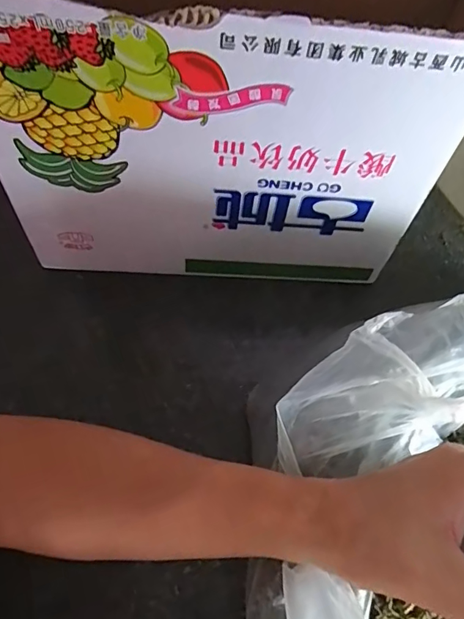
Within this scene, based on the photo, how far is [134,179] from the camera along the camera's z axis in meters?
0.373

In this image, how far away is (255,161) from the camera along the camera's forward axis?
35.7 cm

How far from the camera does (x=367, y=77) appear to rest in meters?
0.294

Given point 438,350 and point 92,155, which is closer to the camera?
point 438,350

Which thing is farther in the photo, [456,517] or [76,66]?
[76,66]

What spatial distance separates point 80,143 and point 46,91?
0.044 metres

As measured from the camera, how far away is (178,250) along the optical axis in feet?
1.477

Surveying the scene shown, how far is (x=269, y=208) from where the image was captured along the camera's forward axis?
400mm

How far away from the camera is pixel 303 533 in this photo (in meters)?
0.220

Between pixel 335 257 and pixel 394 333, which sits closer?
pixel 394 333

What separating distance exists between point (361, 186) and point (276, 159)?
7.6 centimetres

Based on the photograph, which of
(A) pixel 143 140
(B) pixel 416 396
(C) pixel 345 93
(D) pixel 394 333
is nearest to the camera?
(B) pixel 416 396

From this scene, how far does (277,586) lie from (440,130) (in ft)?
1.040

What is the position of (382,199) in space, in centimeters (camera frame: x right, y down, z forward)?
(12.7, -9.2, 38.6)

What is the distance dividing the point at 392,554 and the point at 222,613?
0.646 ft

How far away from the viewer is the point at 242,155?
0.352 metres

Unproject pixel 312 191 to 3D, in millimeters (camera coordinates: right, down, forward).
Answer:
(68, -97, 382)

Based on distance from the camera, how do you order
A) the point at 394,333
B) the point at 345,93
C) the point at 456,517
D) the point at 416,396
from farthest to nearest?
1. the point at 345,93
2. the point at 394,333
3. the point at 416,396
4. the point at 456,517

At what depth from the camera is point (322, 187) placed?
1.241 ft

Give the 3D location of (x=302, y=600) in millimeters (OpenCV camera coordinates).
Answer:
(35, 144, 223)

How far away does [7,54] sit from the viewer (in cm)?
28.8

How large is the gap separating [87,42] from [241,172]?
5.37 inches

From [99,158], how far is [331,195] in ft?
0.611
